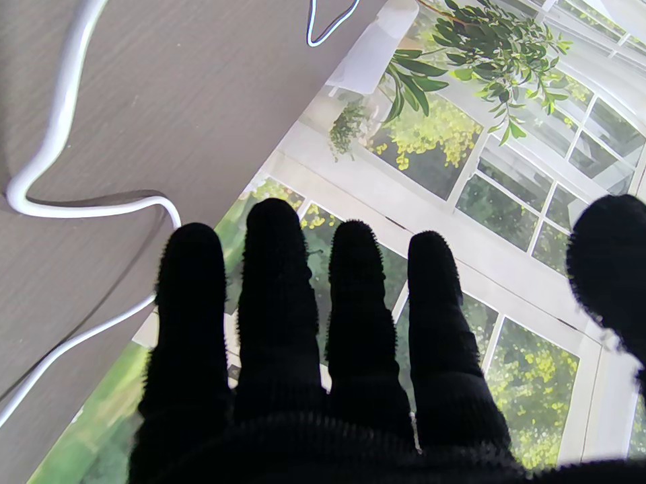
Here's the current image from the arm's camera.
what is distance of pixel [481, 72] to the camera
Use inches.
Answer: 28.5 in
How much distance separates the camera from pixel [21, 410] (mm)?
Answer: 315 mm
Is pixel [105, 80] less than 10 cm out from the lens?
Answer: no
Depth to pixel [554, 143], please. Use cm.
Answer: 72.7 cm
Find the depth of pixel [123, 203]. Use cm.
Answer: 27.9 cm
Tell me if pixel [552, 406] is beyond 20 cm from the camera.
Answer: yes
